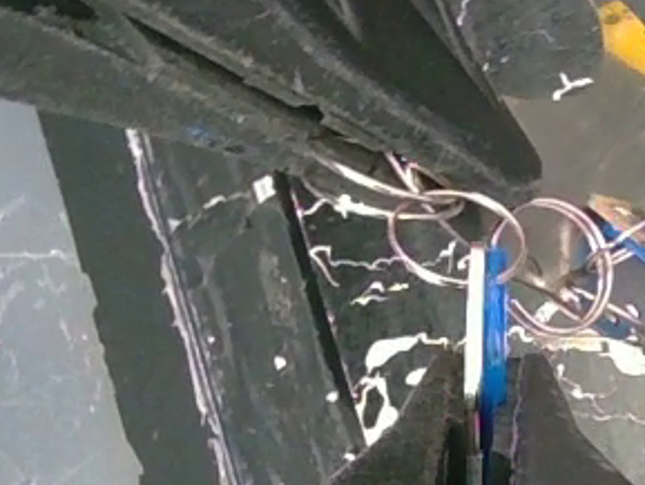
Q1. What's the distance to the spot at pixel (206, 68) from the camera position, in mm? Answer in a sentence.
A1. Seen from the camera, the spot at pixel (206, 68) lies at a depth of 138 millimeters.

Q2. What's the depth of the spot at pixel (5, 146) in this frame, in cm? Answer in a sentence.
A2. The depth of the spot at pixel (5, 146) is 52.5 centimeters.

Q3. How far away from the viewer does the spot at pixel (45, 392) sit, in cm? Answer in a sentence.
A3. The spot at pixel (45, 392) appears at a camera distance of 51.1 centimeters.

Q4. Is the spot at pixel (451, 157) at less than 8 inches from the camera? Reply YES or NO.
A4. YES

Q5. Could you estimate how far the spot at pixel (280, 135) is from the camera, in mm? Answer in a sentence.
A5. The spot at pixel (280, 135) appears at a camera distance of 142 millimeters.

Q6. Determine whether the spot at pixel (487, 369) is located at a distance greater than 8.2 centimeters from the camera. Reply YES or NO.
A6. YES

